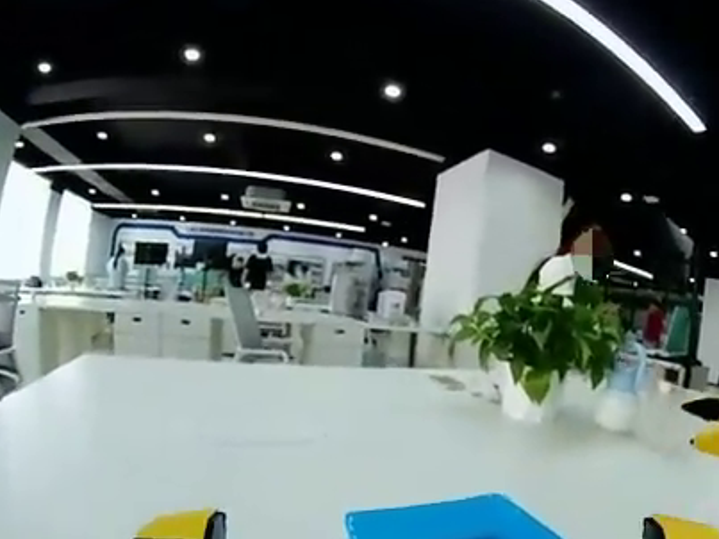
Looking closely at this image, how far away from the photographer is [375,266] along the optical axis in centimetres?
511.5

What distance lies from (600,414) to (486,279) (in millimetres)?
2407

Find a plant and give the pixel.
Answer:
[541,339]

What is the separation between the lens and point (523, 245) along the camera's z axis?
309.1cm

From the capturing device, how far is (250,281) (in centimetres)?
502.6

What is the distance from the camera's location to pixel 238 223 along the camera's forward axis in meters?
5.291

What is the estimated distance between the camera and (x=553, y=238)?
3.157m

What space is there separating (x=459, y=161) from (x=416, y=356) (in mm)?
2106

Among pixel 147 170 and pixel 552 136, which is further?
pixel 147 170

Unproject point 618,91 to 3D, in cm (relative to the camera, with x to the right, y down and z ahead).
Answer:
(165.0, -133.2, 193.7)

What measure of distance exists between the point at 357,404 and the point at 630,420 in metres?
0.621

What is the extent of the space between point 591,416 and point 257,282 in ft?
15.506

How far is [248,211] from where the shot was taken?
5286 mm

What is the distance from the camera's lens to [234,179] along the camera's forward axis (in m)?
4.965

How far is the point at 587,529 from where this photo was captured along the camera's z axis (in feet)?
0.960

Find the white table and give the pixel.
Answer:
(115, 445)

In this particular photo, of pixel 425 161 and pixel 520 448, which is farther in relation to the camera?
pixel 425 161

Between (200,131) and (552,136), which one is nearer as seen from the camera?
(552,136)

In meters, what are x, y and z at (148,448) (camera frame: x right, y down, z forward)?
(-0.322, 0.235, 0.443)
